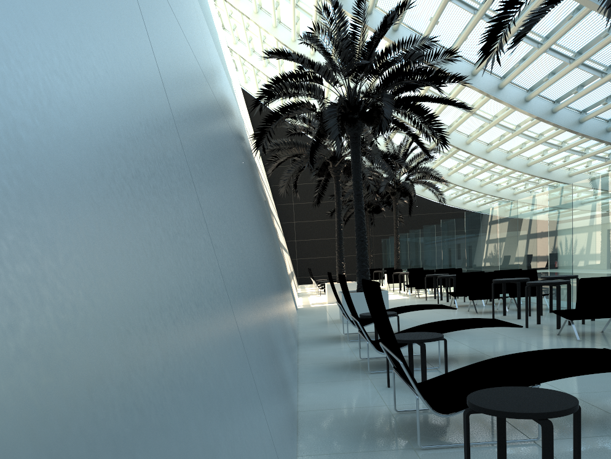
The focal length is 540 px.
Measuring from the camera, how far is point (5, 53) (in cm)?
96

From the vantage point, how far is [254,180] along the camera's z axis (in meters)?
10.9

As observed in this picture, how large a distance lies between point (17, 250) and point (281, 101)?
35067 millimetres

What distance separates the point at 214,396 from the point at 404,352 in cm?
605

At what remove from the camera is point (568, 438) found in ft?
11.4

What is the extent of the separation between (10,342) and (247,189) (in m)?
6.74

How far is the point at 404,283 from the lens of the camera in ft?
70.7

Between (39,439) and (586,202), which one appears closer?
(39,439)

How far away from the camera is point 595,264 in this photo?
10.6m

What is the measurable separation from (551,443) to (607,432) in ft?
4.92

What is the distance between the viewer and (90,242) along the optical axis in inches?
41.0

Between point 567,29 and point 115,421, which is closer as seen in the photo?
point 115,421

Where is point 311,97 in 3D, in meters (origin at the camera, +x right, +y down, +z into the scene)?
(0.14, -2.67, 11.79)

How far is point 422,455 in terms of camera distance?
3325mm

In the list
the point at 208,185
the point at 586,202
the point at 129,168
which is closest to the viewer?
the point at 129,168

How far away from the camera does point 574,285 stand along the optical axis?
37.3ft

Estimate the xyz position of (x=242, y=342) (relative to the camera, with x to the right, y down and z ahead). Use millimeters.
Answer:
(-312, 550, 2594)

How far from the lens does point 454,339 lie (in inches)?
323

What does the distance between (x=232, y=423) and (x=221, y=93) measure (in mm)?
6990

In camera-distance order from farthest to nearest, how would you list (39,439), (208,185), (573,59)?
1. (573,59)
2. (208,185)
3. (39,439)

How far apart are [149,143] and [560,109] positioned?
18.5 m

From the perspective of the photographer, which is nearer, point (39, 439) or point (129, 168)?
point (39, 439)

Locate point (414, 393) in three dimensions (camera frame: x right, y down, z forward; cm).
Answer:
(74, 110, 350)
